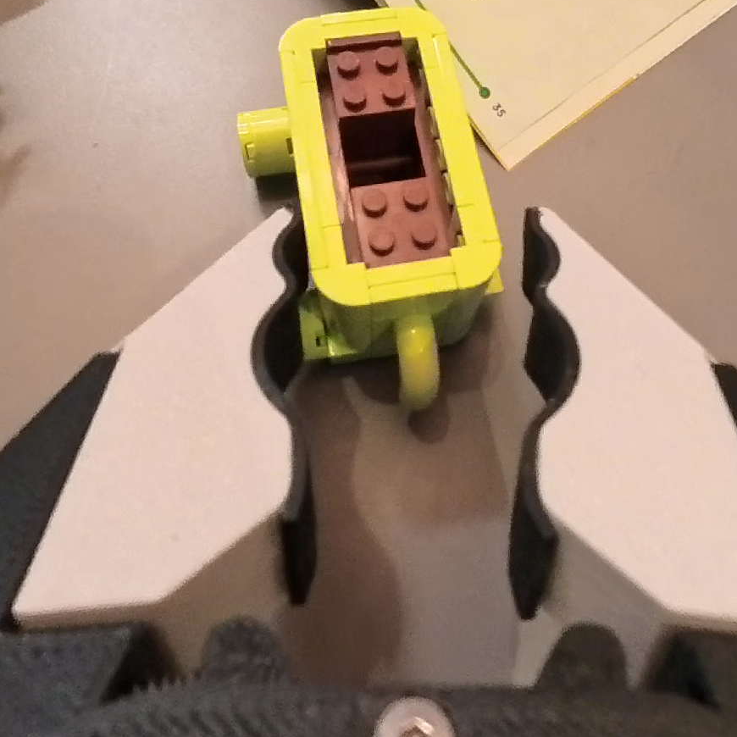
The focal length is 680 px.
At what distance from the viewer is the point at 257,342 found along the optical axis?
9.6cm

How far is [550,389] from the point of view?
0.109 metres

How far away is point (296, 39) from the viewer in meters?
0.136

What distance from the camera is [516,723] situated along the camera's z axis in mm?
55

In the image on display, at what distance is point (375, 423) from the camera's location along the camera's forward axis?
0.523 feet

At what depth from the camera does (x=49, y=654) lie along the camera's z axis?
0.216 feet

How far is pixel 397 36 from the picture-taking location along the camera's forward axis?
13.6 cm

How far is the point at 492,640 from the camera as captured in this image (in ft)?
0.491

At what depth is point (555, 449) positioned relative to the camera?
79mm
